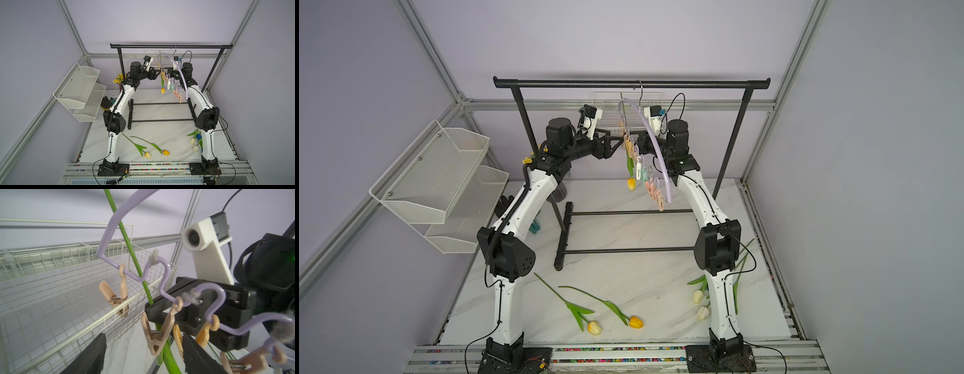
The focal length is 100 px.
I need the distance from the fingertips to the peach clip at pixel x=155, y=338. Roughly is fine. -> 3 centimetres.
